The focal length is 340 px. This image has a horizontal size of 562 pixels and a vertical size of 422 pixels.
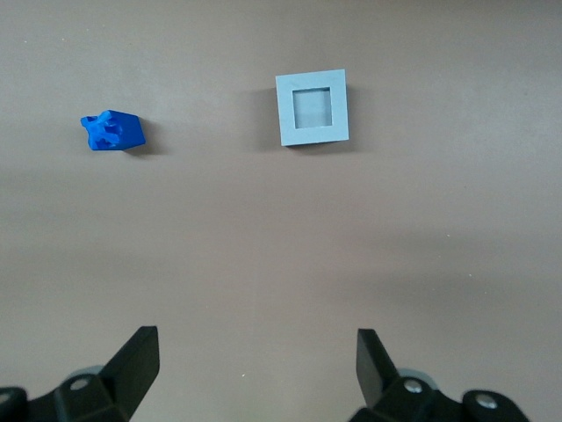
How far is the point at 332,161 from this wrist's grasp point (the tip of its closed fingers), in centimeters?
41.2

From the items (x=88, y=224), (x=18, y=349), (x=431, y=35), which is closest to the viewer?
(x=431, y=35)

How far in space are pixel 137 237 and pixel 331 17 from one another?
46.5 cm

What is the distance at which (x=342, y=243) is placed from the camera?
0.557 metres

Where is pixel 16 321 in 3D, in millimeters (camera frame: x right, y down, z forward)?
(-482, 197, 601)

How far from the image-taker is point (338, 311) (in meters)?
0.576

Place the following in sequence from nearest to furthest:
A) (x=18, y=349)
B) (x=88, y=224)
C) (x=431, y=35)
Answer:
(x=431, y=35) → (x=88, y=224) → (x=18, y=349)

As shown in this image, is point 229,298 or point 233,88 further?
point 229,298

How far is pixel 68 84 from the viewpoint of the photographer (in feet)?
1.735

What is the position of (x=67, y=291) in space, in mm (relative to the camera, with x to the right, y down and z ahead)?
(-382, 140, 589)

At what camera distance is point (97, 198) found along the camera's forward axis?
0.558m

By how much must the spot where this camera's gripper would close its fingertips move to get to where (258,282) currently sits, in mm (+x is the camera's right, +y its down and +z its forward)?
(-35, 67, 418)

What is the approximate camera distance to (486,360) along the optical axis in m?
0.581

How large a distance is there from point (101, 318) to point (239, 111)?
0.435 m

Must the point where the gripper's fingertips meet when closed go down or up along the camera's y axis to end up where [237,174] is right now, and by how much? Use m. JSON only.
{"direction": "up", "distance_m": 0.113}

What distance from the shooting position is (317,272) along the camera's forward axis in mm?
566

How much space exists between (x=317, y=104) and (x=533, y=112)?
0.339 m

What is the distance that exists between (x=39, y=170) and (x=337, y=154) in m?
0.489

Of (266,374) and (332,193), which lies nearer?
(332,193)

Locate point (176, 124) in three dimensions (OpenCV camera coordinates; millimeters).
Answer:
(-172, -138, 533)

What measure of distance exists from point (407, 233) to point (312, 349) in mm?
259

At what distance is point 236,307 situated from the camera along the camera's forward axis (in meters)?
0.582

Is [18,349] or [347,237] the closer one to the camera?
[347,237]

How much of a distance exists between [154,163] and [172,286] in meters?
0.209

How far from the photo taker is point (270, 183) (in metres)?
0.544

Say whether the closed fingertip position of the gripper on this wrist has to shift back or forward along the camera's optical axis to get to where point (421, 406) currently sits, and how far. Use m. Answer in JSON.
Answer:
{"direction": "back", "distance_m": 0.068}

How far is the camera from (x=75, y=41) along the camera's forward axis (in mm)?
517
